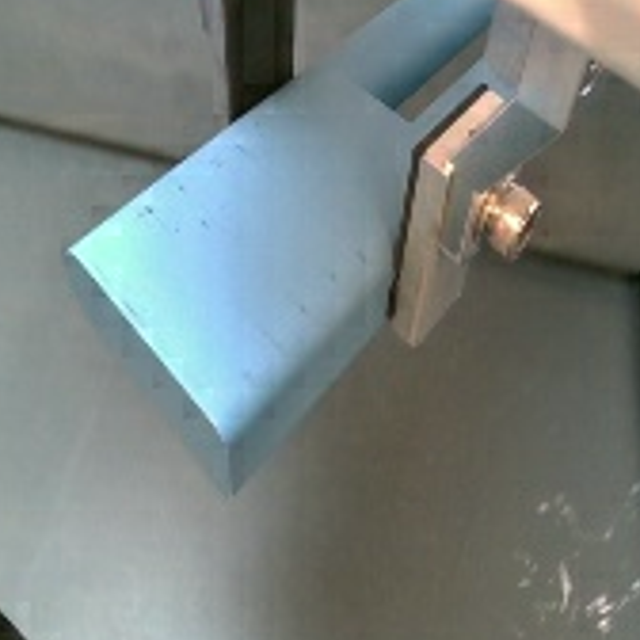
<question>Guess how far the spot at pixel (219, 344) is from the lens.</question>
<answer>Roughly 4.2 in.</answer>
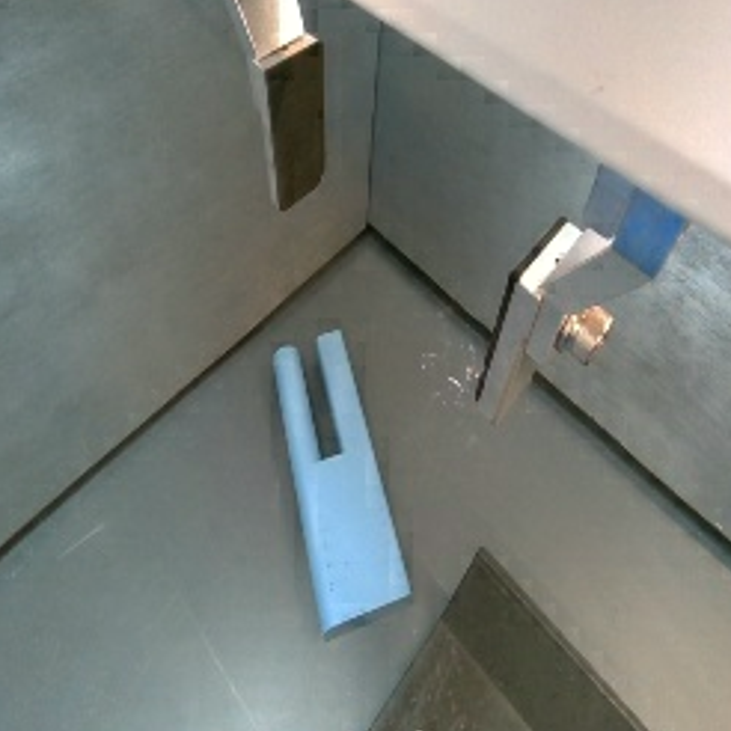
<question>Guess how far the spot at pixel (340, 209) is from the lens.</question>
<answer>Roughly 15.5 in.</answer>
